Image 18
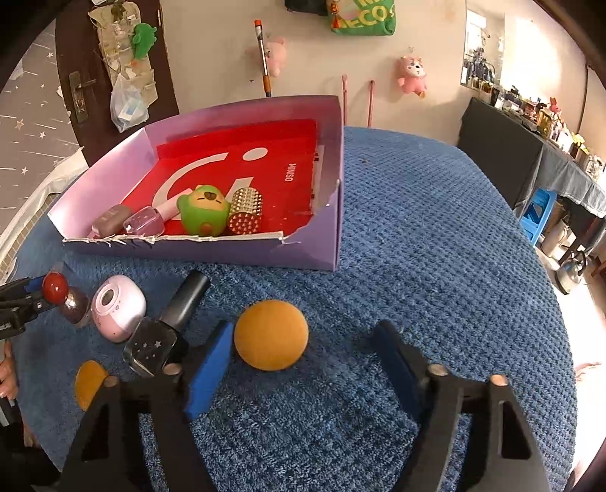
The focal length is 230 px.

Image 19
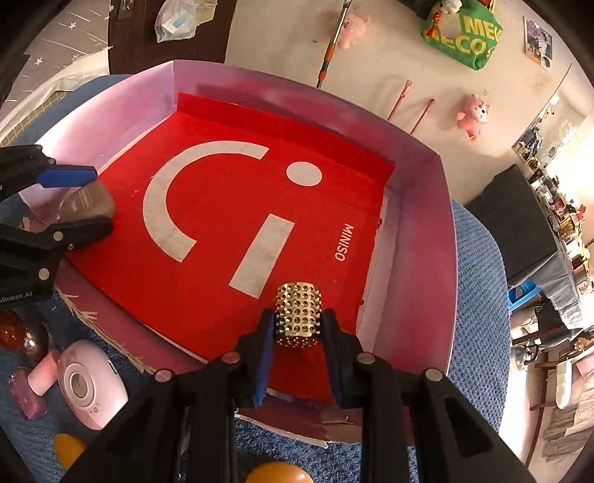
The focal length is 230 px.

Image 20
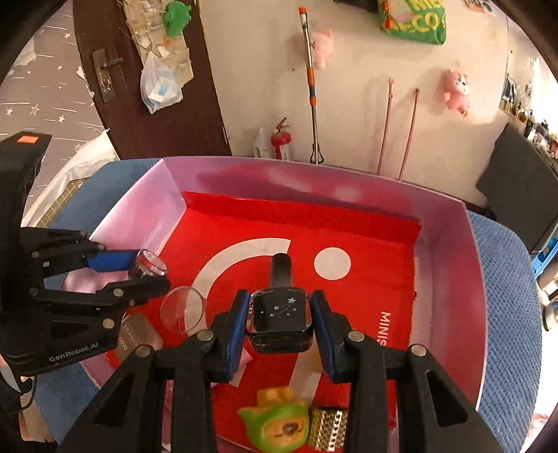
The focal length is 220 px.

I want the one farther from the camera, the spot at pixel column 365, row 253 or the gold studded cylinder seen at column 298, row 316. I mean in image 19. the spot at pixel column 365, row 253
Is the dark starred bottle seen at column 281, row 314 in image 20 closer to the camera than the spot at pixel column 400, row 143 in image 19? yes
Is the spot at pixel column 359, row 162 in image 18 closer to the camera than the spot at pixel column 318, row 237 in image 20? no
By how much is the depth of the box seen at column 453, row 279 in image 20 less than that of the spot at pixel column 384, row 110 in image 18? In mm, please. 946 mm
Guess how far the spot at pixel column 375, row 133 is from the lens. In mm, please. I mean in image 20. around 1034 mm
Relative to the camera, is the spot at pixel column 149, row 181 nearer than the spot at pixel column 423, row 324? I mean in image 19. no
